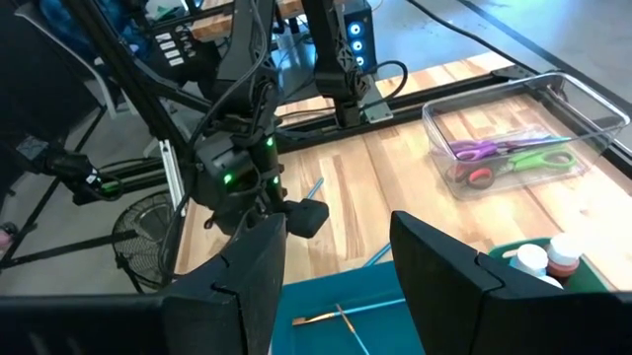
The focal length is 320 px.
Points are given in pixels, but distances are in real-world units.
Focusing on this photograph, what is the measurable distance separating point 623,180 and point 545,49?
2.311 meters

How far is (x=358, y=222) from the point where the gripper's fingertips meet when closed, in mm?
427

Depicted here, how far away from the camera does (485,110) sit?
2.133ft

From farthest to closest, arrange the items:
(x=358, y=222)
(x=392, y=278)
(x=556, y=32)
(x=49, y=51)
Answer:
(x=49, y=51) > (x=556, y=32) > (x=358, y=222) > (x=392, y=278)

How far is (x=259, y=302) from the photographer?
0.073 meters

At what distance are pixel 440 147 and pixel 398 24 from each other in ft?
9.842

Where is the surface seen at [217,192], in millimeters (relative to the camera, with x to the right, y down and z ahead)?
(-108, 20, 361)

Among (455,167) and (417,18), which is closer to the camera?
(455,167)

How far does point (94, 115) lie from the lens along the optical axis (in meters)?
3.111

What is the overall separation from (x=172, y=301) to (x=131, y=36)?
1.937m

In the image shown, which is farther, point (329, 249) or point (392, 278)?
point (329, 249)

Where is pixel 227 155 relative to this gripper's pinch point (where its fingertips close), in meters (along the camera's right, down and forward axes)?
(-0.108, -0.041, 0.256)

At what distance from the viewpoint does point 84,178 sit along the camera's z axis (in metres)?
0.687

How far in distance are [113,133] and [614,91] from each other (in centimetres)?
360.8

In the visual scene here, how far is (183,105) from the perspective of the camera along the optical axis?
58.3 cm

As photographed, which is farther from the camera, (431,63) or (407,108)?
(431,63)

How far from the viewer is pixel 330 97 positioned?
0.614 m

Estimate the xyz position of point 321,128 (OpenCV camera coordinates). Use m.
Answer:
(0.017, -0.103, 0.712)

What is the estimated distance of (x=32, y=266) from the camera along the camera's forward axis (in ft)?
5.997

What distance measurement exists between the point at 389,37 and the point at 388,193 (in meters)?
2.730

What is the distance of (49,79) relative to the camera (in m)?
2.722

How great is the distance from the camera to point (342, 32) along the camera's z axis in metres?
0.544

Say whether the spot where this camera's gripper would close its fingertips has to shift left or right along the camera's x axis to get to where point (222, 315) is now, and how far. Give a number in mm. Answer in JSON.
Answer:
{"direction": "left", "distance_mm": 25}

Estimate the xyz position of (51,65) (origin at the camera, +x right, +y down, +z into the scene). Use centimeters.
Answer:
(-225.3, -94.3, 273.9)

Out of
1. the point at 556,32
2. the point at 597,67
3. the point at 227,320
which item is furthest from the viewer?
the point at 556,32

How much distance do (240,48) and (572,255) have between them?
1.379 ft

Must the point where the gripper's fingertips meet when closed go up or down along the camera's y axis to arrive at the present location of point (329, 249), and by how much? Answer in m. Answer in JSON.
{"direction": "down", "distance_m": 0.098}
